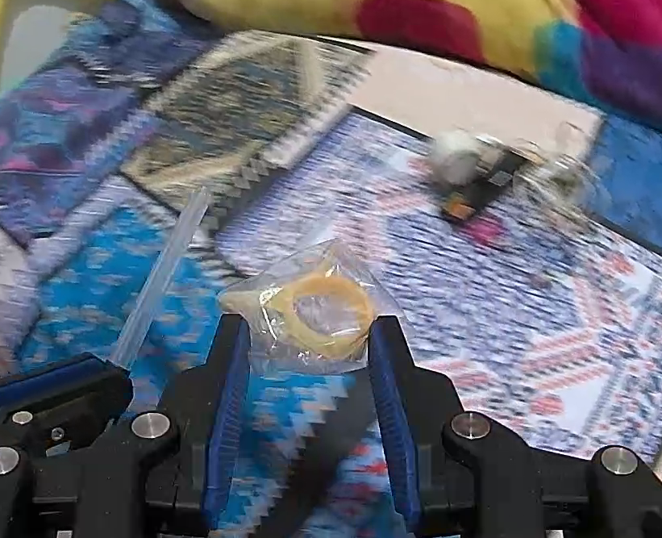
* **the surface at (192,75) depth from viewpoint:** 497 millimetres
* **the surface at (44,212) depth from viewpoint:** 414 millimetres
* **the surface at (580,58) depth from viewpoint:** 388 millimetres
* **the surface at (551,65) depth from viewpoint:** 408 millimetres
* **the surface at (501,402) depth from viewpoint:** 266 millimetres
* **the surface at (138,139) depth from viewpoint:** 455 millimetres
